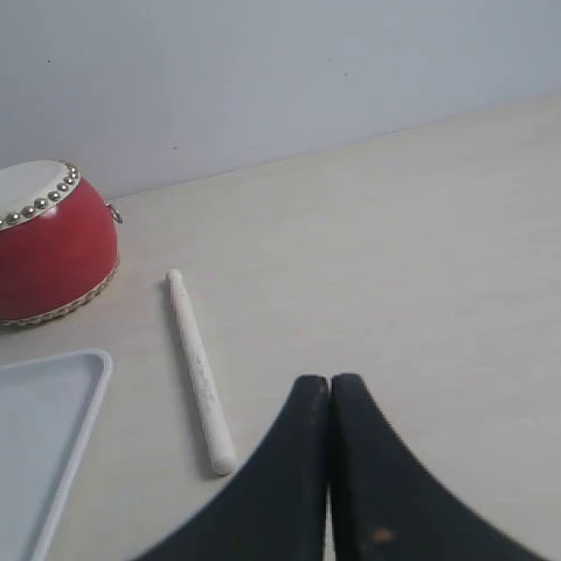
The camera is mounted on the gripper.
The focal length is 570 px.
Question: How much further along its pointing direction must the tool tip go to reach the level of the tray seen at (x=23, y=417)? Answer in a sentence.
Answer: Ignoring sideways offset, the tray is ahead of the fingertips along the gripper's pointing direction by 0.229 meters.

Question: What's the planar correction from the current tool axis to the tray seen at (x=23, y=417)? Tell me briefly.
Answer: You'd move 0.201 meters to the left and 0.163 meters down.

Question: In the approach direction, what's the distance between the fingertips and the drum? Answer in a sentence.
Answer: To be level with the drum, the gripper must still advance 0.316 meters.

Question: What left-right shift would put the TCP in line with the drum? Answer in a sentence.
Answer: Relative to the jaws, the side-to-side position of the drum is 0.215 meters to the left.

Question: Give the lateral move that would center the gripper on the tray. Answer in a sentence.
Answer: The sideways correction needed to align the end effector with the tray is 0.201 meters to the left.

